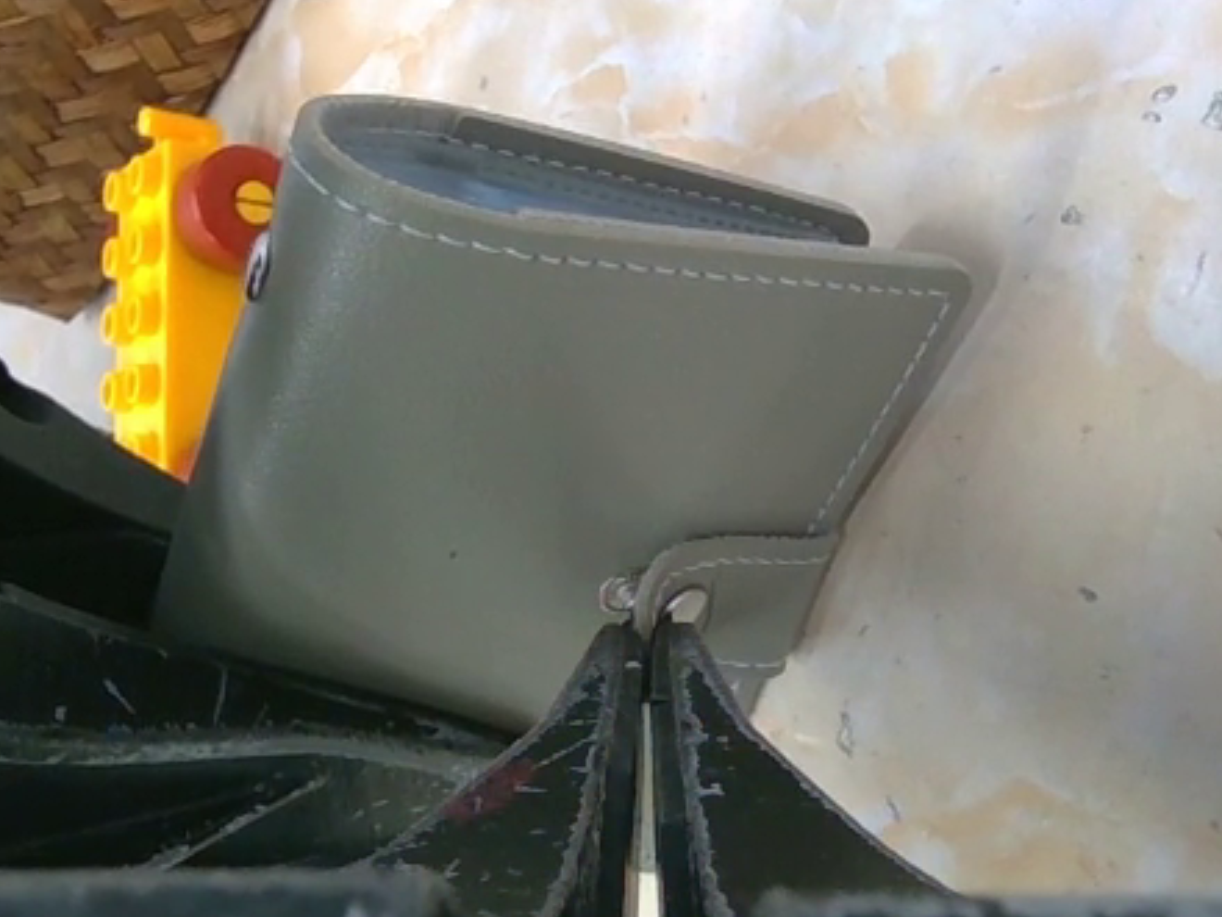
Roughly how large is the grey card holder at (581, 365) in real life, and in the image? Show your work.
Physical size ≈ 7.2 cm
Edges: (487, 720), (643, 155)
Size in pixels = √((643 - 487)² + (720 - 155)²) = 586 px
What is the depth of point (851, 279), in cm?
13.0
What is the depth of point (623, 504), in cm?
13.8
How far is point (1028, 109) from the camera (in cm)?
14.3
